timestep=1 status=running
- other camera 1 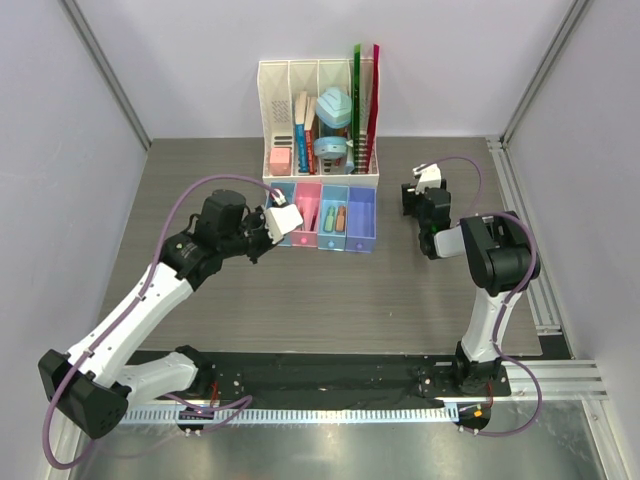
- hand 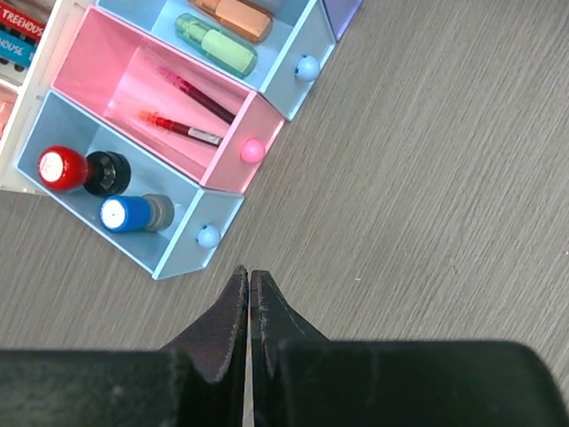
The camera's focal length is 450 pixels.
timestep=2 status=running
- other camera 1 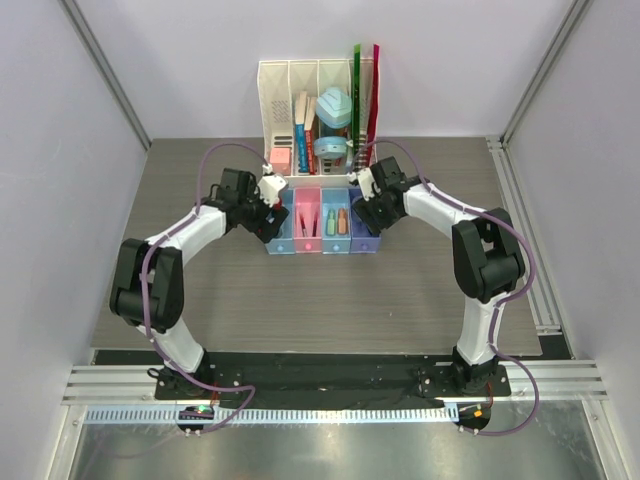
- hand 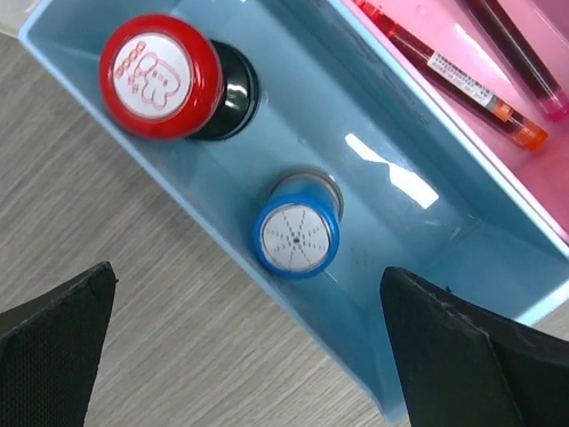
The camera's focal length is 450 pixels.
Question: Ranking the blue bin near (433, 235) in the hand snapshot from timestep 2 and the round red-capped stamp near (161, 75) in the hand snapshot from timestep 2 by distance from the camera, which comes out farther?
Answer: the blue bin

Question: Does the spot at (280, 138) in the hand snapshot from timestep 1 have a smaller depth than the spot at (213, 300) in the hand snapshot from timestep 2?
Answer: no

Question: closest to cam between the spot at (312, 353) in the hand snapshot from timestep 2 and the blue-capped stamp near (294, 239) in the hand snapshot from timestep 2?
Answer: the blue-capped stamp near (294, 239) in the hand snapshot from timestep 2

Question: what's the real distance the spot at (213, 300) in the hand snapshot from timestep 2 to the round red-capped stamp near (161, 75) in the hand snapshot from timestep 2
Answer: 4.7 inches

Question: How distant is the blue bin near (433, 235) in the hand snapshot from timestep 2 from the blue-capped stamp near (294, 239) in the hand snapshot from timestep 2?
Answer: 3.3 inches

